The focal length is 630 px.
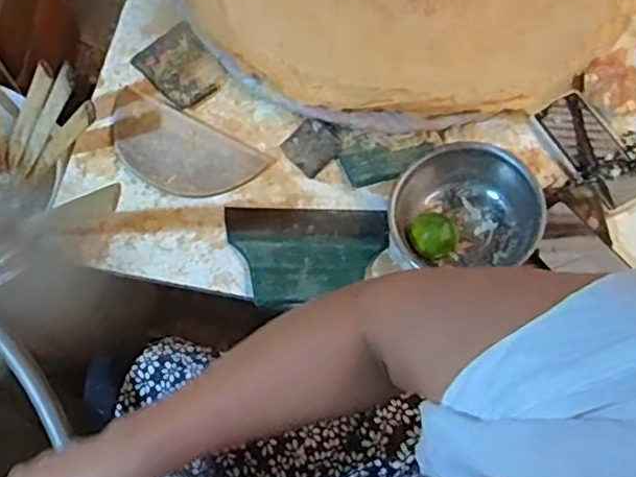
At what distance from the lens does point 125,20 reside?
863mm

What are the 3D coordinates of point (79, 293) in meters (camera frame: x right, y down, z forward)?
(-0.402, 0.093, 1.052)

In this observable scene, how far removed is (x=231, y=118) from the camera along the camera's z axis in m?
0.813

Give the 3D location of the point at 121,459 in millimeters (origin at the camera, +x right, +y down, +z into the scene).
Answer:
(-130, 146, 411)

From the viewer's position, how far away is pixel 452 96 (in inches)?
30.90

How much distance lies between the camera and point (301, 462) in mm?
584

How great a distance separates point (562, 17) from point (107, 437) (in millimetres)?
756

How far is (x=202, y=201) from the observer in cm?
76.5

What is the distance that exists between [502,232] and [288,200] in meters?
0.258

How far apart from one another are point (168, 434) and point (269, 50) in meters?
0.544

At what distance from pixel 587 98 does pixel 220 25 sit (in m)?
0.486

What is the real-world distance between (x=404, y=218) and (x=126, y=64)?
1.389 feet

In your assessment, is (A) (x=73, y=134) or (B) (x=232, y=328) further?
(B) (x=232, y=328)

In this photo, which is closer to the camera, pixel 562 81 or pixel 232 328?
pixel 562 81

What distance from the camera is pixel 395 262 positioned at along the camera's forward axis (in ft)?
2.489

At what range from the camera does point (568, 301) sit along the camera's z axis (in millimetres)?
268

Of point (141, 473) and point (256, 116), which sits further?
point (256, 116)

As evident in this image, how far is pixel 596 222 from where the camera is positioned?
2.517ft

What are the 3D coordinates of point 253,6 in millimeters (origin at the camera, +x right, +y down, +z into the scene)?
(-85, -304, 831)

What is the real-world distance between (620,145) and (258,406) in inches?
24.80

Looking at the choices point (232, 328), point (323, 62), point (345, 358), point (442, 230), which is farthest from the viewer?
point (232, 328)

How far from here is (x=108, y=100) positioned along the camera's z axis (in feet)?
2.698

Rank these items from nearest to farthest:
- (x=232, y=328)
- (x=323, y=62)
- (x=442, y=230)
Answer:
(x=442, y=230) → (x=323, y=62) → (x=232, y=328)
